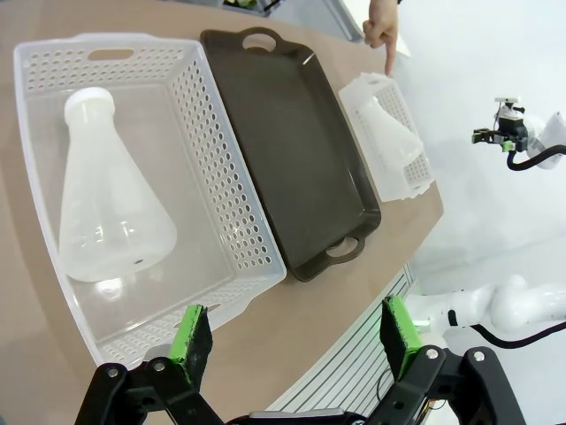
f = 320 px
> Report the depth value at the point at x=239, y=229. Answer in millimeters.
Approx. 360 millimeters.
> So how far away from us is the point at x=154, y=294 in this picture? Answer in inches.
Approx. 12.1 inches.
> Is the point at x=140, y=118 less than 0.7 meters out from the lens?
Yes.
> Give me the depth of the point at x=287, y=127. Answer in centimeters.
Approx. 51.1 centimeters.
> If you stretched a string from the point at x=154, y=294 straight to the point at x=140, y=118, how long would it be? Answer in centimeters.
Approx. 20.0 centimeters.
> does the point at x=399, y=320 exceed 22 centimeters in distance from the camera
No.
